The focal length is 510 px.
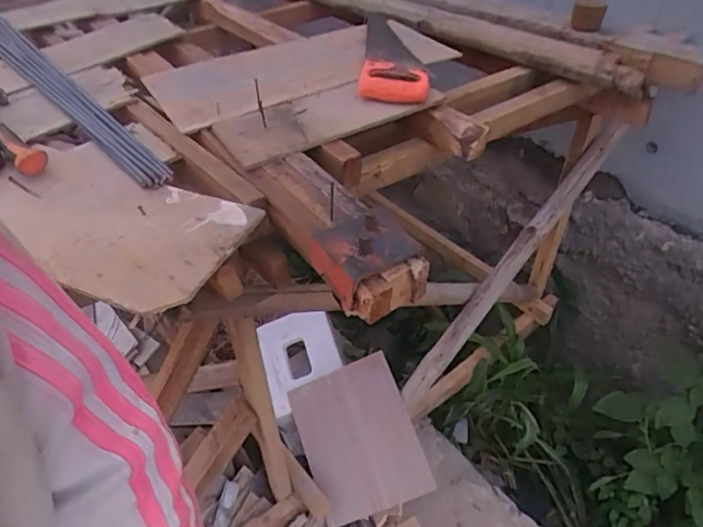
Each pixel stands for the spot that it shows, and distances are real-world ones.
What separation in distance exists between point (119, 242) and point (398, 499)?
93.6 cm

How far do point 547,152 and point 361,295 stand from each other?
1222 mm

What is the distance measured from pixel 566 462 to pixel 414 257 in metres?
1.531

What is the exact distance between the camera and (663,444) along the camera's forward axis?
1368 millimetres

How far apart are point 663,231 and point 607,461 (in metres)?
0.716

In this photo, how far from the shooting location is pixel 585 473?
5.807ft

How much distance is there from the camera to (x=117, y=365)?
32.4cm

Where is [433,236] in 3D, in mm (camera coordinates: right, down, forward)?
(292, -98, 1849)

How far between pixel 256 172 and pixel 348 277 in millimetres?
239

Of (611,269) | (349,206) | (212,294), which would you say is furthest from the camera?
(611,269)

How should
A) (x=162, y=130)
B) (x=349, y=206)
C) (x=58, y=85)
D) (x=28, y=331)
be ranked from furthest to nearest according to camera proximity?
(x=58, y=85), (x=162, y=130), (x=349, y=206), (x=28, y=331)

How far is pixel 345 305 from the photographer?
0.580 m

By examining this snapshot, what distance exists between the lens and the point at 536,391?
5.609 ft

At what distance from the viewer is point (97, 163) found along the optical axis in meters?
0.736

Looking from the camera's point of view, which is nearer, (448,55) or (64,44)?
(448,55)

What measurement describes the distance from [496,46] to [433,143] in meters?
0.378

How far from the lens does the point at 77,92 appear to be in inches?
35.45

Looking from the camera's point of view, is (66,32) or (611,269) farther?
(611,269)

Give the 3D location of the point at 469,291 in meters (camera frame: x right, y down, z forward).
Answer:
(0.290, 0.069, 1.292)

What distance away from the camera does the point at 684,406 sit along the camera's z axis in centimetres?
132.7

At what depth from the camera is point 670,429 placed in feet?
4.350

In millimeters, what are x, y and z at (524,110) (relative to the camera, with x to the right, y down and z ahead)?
(316, -281, 947)

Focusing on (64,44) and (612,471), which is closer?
(64,44)
